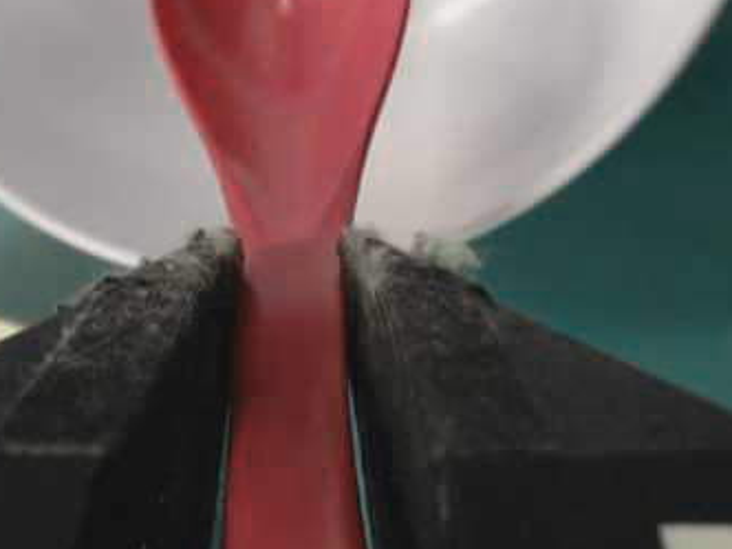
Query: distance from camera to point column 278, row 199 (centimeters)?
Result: roughly 16.9 cm
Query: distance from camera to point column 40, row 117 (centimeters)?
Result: roughly 24.4 cm
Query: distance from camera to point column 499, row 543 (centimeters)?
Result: roughly 8.1 cm
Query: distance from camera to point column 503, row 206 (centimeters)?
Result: roughly 21.5 cm
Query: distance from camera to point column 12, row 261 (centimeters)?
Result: roughly 29.8 cm
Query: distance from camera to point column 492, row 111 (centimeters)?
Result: roughly 25.0 cm
